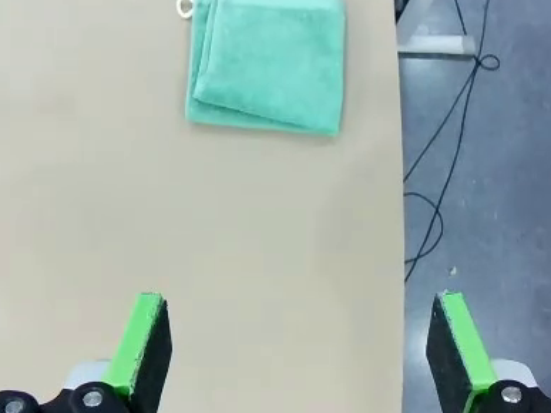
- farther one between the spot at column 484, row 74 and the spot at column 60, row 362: the spot at column 484, row 74
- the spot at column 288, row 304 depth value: 57.8 centimeters
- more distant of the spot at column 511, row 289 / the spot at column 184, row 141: the spot at column 511, row 289
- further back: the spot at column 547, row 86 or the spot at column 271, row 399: the spot at column 547, row 86
